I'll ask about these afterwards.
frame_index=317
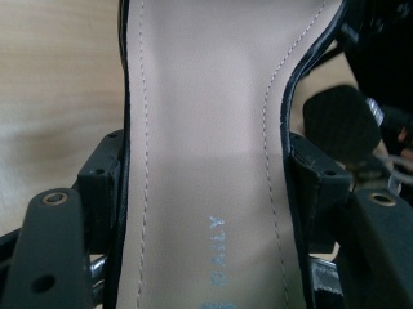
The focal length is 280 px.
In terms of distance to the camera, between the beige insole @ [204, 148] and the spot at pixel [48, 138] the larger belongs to the spot at pixel [48, 138].
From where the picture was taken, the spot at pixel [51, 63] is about 20.5 cm away.
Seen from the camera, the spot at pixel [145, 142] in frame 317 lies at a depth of 8.6 cm.
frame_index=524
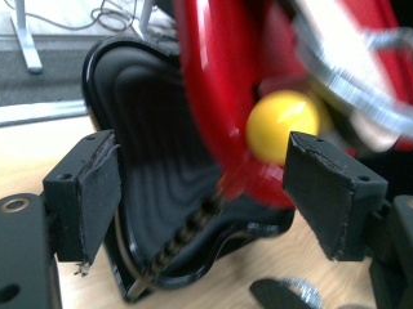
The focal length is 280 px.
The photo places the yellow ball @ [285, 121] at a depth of 12.6 cm.
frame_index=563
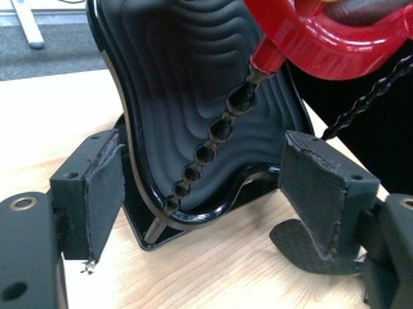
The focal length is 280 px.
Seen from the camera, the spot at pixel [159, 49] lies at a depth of 31.1 cm.
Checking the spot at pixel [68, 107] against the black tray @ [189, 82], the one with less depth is the black tray @ [189, 82].
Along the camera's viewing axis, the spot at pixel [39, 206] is 6.6 cm out.
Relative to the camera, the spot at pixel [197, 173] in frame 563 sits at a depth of 22.1 cm.
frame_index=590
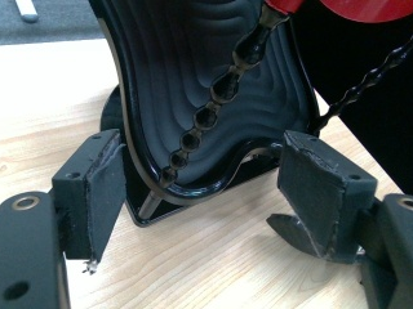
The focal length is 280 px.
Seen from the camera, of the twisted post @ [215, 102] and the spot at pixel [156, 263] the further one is the spot at pixel [156, 263].
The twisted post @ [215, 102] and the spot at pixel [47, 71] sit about 34.6 cm from each other.
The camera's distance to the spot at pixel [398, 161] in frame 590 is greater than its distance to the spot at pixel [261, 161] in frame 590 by 50.4 cm.
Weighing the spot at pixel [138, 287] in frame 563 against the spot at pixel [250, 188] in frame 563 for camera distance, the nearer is the spot at pixel [138, 287] in frame 563.
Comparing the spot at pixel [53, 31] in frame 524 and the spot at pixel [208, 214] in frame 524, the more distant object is the spot at pixel [53, 31] in frame 524.
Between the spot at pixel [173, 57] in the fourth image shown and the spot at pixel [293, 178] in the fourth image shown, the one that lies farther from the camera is the spot at pixel [173, 57] in the fourth image shown.
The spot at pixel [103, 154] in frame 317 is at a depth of 8.5 cm.
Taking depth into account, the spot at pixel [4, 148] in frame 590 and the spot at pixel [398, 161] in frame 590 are 108.5 cm apart.
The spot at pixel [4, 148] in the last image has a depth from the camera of 31.9 cm.
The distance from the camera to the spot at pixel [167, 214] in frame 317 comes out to 8.1 cm.
